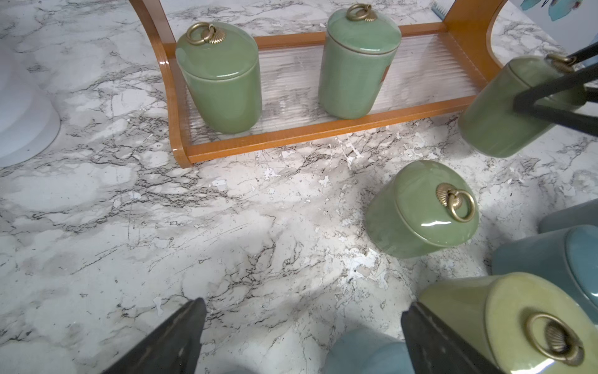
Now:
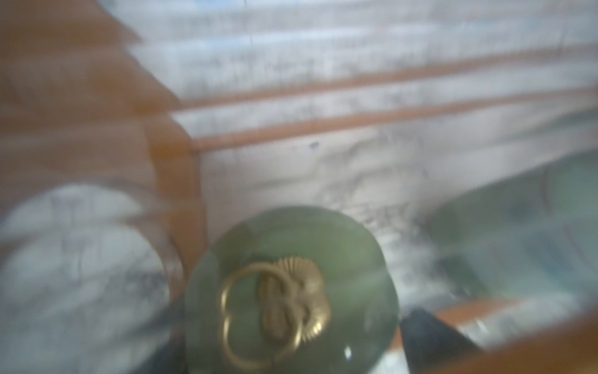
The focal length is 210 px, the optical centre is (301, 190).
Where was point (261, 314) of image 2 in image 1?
[203, 36]
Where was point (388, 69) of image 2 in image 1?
[305, 27]
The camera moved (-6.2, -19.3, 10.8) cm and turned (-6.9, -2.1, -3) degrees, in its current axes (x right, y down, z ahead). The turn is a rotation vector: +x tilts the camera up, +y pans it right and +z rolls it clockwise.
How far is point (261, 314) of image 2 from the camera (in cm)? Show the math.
Same point in image 1: (203, 36)
Lens distortion: small, but non-square pixels can throw off triangulation
Depth by eye ≈ 6.7 cm
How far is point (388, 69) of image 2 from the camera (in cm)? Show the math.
Same point in image 1: (305, 27)
Lens distortion: small, but non-square pixels can throw off triangulation
Depth by eye ≈ 23.7 cm
